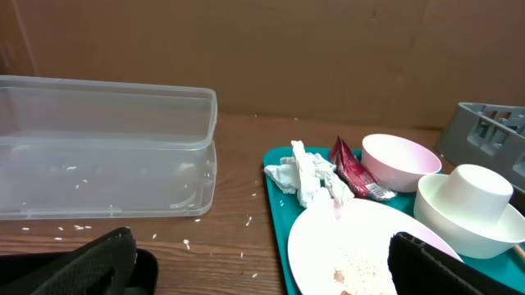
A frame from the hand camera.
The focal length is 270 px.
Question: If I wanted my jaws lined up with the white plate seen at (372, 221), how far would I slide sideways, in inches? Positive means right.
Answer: +5.2

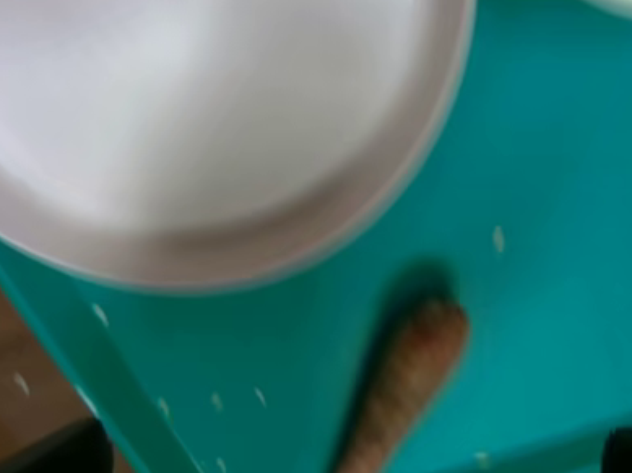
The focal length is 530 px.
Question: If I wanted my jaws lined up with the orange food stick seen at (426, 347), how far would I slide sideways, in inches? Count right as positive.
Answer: +1.0

